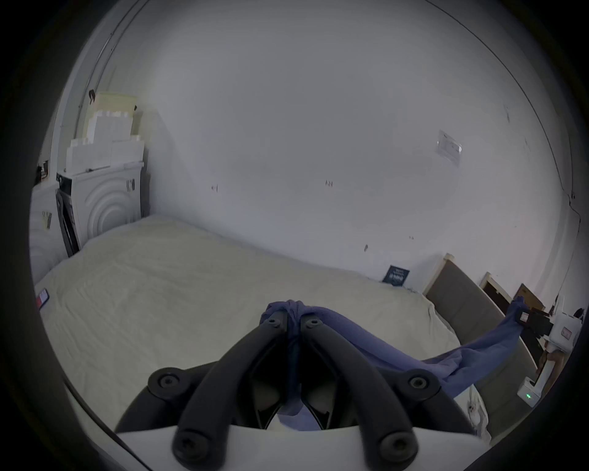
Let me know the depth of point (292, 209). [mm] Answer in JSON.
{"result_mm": 961}
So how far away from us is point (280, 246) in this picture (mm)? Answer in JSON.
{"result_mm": 1047}
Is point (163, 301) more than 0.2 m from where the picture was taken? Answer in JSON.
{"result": true}
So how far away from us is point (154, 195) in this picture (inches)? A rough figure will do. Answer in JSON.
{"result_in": 40}
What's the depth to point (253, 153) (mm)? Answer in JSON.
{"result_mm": 869}
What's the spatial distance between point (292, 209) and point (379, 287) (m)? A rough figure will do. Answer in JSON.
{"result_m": 0.70}
